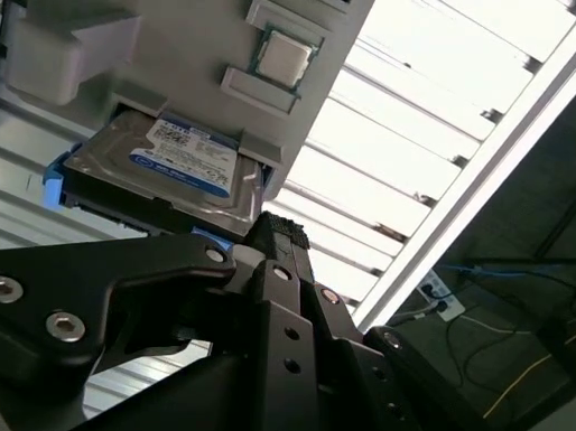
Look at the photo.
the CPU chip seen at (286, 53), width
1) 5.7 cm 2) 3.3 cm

2

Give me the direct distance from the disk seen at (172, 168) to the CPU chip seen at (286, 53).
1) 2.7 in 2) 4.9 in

2

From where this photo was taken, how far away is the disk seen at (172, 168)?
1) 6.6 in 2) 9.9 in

2

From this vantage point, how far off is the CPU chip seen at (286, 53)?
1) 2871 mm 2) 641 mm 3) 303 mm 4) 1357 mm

3

